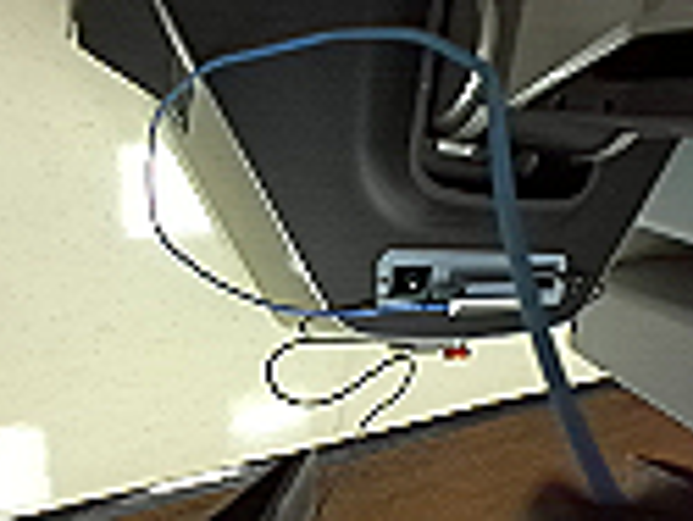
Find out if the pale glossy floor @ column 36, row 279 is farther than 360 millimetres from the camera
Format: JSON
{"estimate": true}
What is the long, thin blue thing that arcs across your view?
It is a blue cable.
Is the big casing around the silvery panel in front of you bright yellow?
No, it is dark grey or black.
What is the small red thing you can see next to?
A thin black cord
